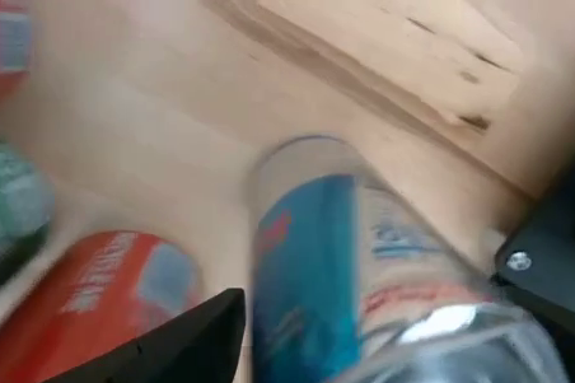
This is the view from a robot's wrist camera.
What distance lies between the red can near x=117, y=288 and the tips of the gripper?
9.0 cm

